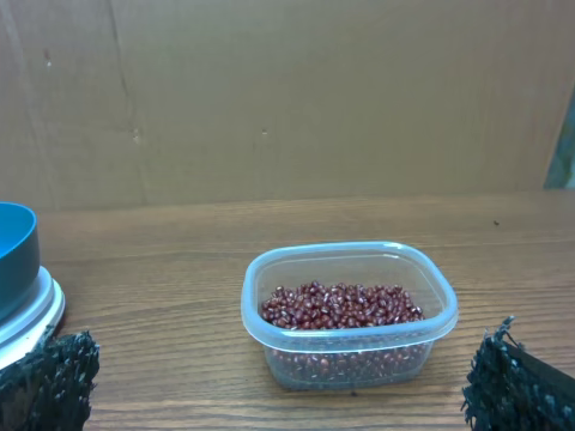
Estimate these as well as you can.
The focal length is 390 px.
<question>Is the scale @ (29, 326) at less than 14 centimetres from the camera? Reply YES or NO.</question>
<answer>NO</answer>
